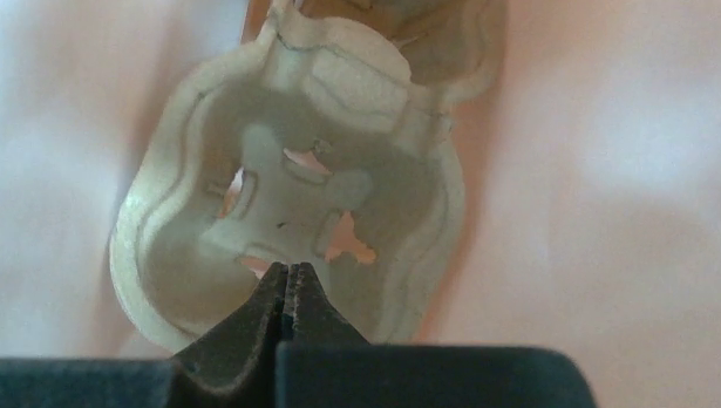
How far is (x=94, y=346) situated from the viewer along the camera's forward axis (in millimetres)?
281

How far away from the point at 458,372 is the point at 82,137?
0.901 feet

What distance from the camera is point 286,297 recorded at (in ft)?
0.37

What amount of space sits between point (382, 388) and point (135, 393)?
0.052 feet

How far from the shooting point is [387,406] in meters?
0.03

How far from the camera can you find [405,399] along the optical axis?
1.26 inches

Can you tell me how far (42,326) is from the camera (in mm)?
273

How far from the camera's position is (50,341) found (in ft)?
0.90

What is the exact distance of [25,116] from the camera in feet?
0.82

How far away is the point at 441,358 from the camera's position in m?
0.03

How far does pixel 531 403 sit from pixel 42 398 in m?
0.03

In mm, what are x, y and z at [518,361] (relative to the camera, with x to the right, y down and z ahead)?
(11, 11, 35)

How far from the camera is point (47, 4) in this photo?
0.24 meters

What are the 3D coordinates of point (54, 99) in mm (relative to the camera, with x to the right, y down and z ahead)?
(-159, -55, 251)

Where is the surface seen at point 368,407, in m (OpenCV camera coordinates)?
(0.000, 0.013, 0.032)

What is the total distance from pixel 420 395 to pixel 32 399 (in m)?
0.02
